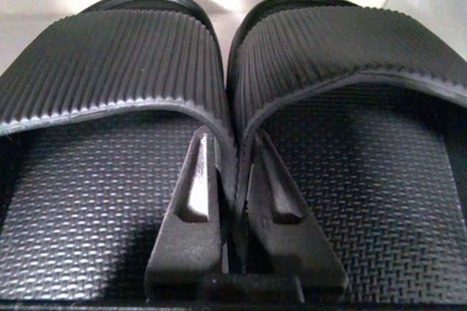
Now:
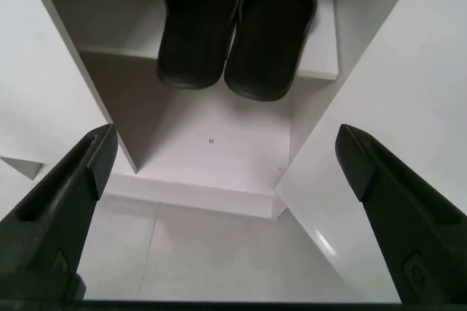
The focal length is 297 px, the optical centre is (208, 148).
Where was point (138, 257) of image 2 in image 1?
out of view
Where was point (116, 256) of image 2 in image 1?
out of view
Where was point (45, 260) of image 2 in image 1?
on the gripper
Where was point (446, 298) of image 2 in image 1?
on the gripper
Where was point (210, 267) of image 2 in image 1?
out of view
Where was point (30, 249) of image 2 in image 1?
on the gripper
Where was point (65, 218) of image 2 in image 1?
on the gripper
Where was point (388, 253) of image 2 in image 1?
on the gripper
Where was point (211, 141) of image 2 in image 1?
out of view
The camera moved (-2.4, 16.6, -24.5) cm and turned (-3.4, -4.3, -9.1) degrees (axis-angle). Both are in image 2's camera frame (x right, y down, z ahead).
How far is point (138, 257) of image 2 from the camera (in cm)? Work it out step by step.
Match in image 1: out of view, so can't triangulate
Estimated depth ≈ 49.0 cm
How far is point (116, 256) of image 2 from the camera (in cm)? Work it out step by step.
Match in image 1: out of view, so can't triangulate
Estimated depth ≈ 49.3 cm
